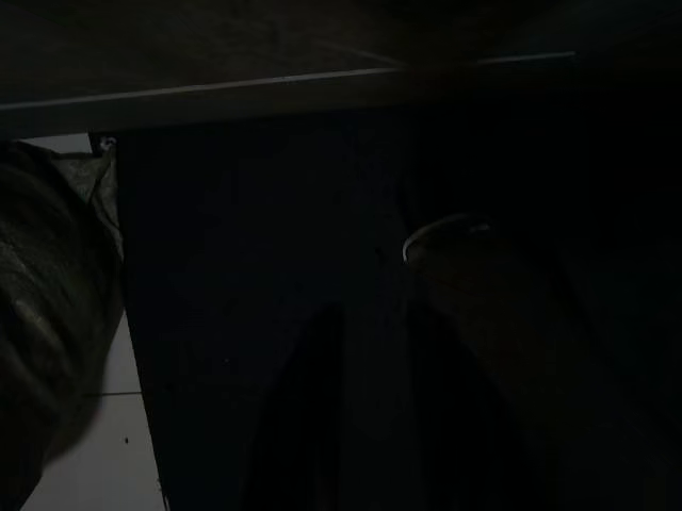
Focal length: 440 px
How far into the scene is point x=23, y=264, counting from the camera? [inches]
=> Around 19 in.
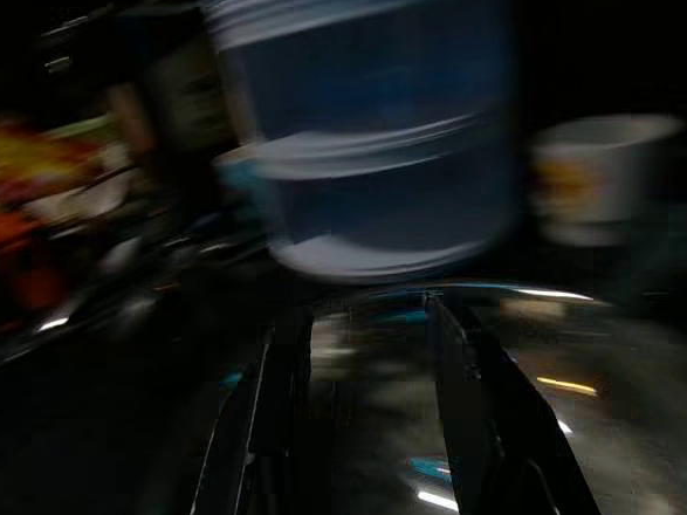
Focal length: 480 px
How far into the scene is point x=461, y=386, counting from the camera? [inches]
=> Around 3 in.
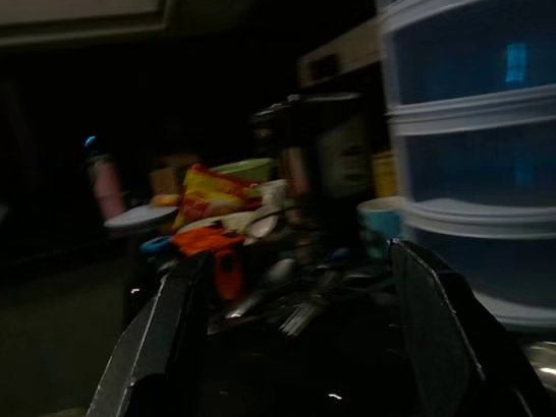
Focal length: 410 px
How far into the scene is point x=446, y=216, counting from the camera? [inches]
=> Around 18 in.
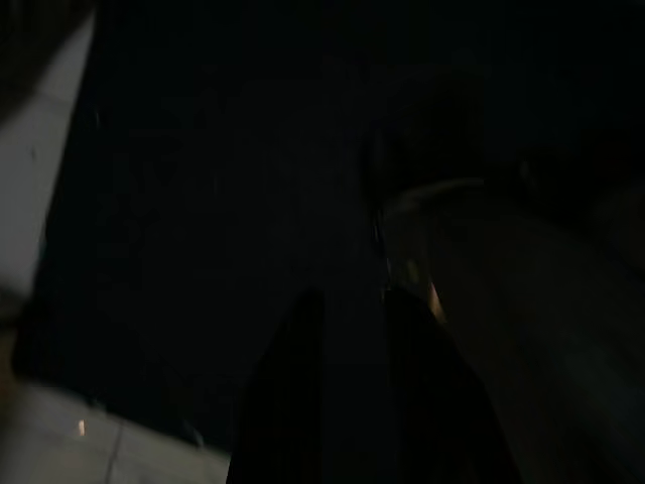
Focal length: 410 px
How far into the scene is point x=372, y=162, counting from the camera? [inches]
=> Around 23 in.
